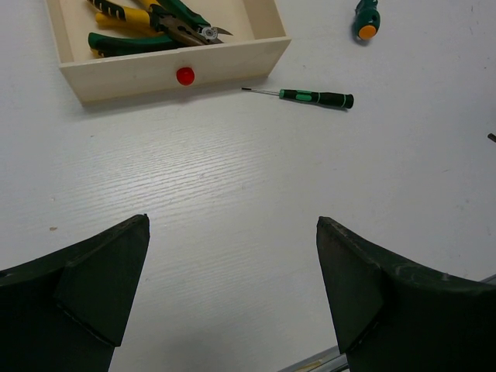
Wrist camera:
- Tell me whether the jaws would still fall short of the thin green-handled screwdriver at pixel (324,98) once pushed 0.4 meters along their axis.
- no
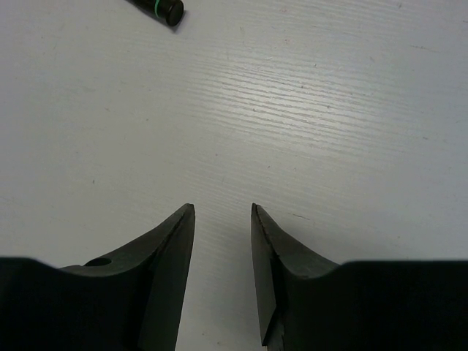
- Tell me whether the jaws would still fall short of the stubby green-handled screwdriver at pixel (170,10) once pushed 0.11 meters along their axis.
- yes
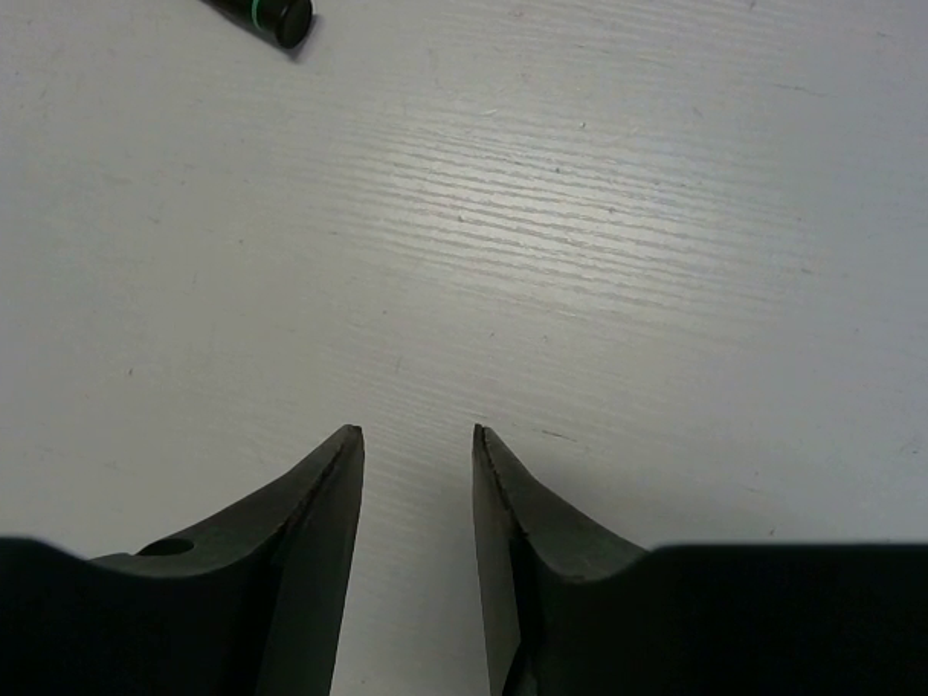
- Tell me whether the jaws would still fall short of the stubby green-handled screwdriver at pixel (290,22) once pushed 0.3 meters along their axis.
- no
